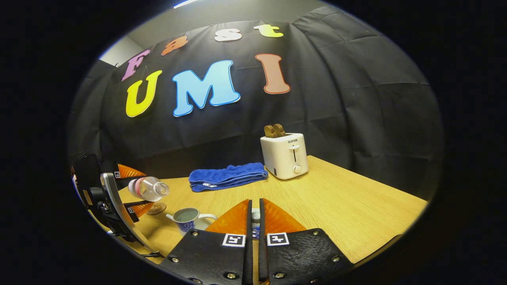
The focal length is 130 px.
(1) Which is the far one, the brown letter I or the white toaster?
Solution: the brown letter I
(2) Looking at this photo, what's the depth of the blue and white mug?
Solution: 17.1 centimeters
